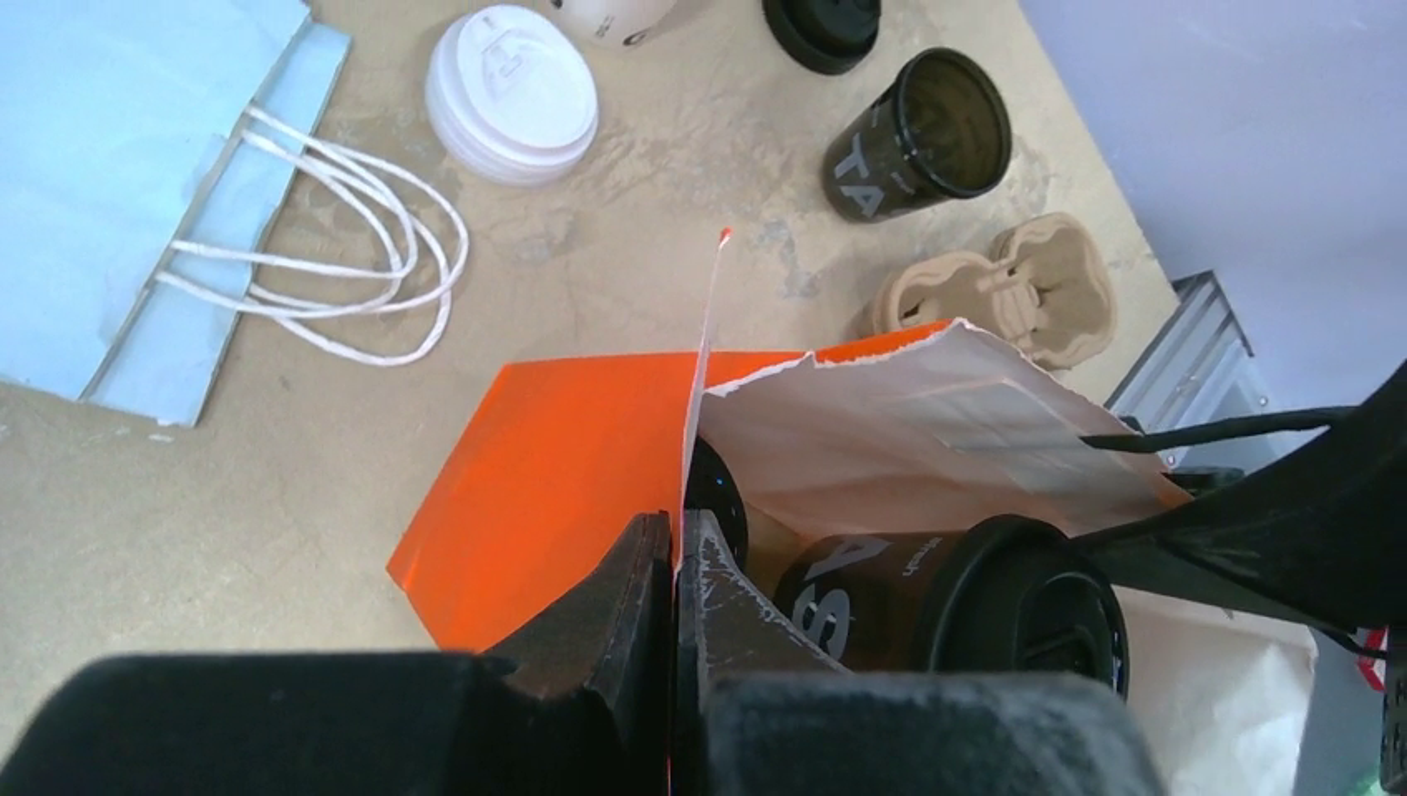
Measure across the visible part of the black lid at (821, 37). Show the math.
Physical size ≈ 7.1 cm
Opposite edges: (775, 37), (876, 37)
Size in the image = 876 − 775 = 101 px
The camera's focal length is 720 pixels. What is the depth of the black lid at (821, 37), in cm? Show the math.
Distance = focal length × physical size / size in the image = 720 × 7.1 / 101 = 50.6 cm
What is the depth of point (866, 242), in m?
0.50
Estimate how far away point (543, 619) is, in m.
0.09
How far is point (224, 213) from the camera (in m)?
0.32
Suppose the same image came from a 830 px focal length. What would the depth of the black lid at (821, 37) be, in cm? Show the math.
Distance = focal length × physical size / size in the image = 830 × 7.1 / 101 = 58.3 cm
